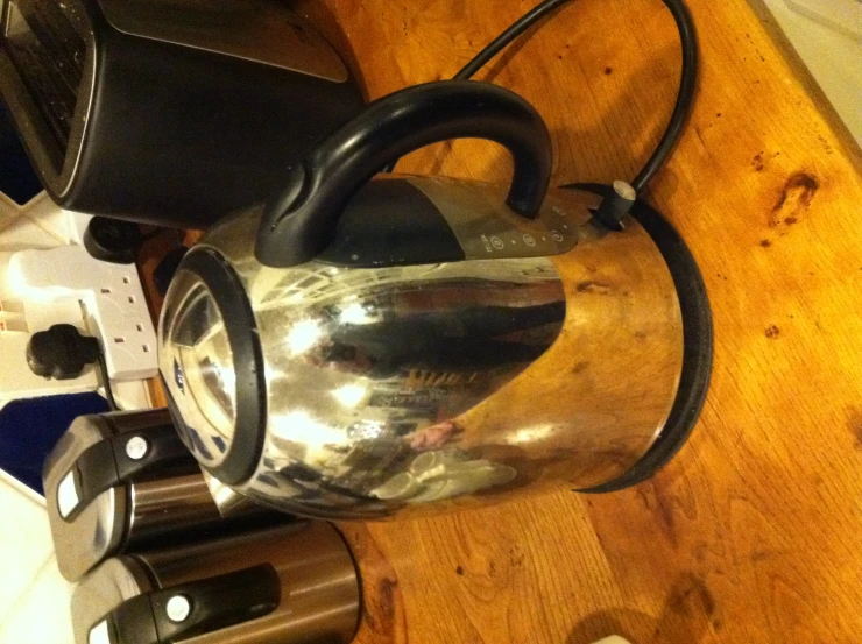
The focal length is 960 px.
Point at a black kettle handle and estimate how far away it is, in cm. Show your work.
Location: (393, 141)
Edge pixels: (262, 218), (532, 108)
Size in the image = √((532 − 262)² + (218 − 108)²) = 292 px
Real size ≈ 11.8 cm
Distance from the camera = focal length × real size ÷ size in the image = 960 × 11.8 ÷ 292 = 38.8 cm
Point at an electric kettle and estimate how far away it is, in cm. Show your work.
Location: (435, 328)
Edge pixels: (160, 342), (705, 310)
Size in the image = √((705 − 160)² + (342 − 310)²) = 546 px
Real size ≈ 24.3 cm
Distance from the camera = focal length × real size ÷ size in the image = 960 × 24.3 ÷ 546 = 42.7 cm
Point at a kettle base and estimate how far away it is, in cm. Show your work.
Location: (691, 344)
Edge pixels: (658, 469), (672, 227)
Size in the image = √((672 − 658)² + (469 − 227)²) = 242 px
Real size ≈ 12.9 cm
Distance from the camera = focal length × real size ÷ size in the image = 960 × 12.9 ÷ 242 = 51.2 cm
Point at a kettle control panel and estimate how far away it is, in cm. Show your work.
Location: (451, 224)
Edge pixels: (337, 228), (591, 219)
Size in the image = √((591 − 337)² + (228 − 219)²) = 254 px
Real size ≈ 11.4 cm
Distance from the camera = focal length × real size ÷ size in the image = 960 × 11.4 ÷ 254 = 43.1 cm
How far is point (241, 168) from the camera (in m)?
0.634
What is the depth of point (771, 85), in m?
0.488
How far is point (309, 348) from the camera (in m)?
0.401
